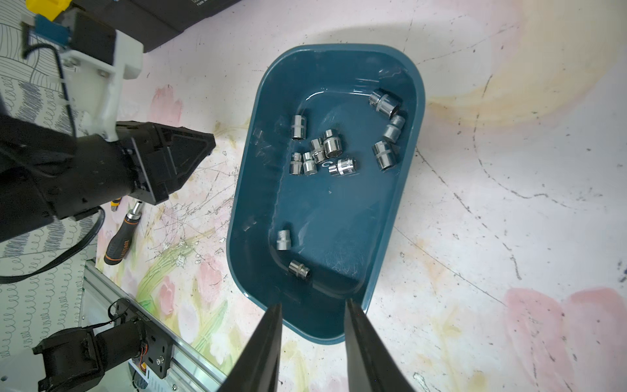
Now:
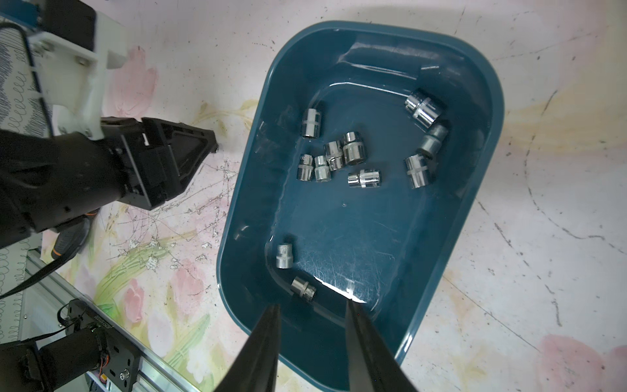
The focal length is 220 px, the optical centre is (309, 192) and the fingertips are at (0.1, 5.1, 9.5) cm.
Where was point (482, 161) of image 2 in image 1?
[414, 135]
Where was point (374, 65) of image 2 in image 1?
[344, 75]
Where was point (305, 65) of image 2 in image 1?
[288, 81]
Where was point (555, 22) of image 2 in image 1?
[485, 21]
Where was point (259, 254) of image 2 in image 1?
[263, 242]
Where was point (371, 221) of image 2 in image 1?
[351, 202]
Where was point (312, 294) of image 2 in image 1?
[305, 273]
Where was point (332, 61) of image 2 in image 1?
[310, 76]
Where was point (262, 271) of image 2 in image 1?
[265, 255]
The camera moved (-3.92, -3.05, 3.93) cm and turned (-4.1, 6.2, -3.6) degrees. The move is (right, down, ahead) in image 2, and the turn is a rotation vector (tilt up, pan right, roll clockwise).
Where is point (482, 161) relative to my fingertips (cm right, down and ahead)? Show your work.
In image 1: (414, 135)
Lens distortion: small
Without the rotation = (414, 135) rotated by (4.1, -6.2, 3.6) degrees = (392, 127)
Shift in x = 392 - 482 = -90 px
Pixels from centre = 392 - 309 = 83 px
Depth = (focal length * move right - pixels from centre * move ahead) / shift = (220 * (-3.92) - 83 * 3.93) / (-90) = (-862.4 - 326.19) / (-90) = -1188.59 / (-90) = 13.2 cm
Right of the camera: about 10.4 cm
Down from the camera: about -1.7 cm
From the fingertips = (right, down, depth) - fingertips = (10.4, -1.7, 13.2) - (0.1, 5.1, 9.5) = (10.3, -6.8, 3.7) cm
Between the fingers? no
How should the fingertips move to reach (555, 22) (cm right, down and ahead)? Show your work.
In image 1: (485, 21)
Lens distortion: small
Without the rotation = (485, 21) rotated by (4.1, -6.2, 3.6) degrees = (468, 20)
Shift in x = 468 - 555 = -87 px
Pixels from centre = 468 - 309 = 159 px
Depth = (focal length * move right - pixels from centre * move ahead) / shift = (220 * (-3.92) - 159 * 3.93) / (-87) = (-862.4 - 624.87) / (-87) = -1487.27 / (-87) = 17.1 cm
Right of the camera: about 19.2 cm
Down from the camera: about -12.3 cm
From the fingertips = (right, down, depth) - fingertips = (19.2, -12.3, 17.1) - (0.1, 5.1, 9.5) = (19.1, -17.4, 7.6) cm
Between the fingers? no
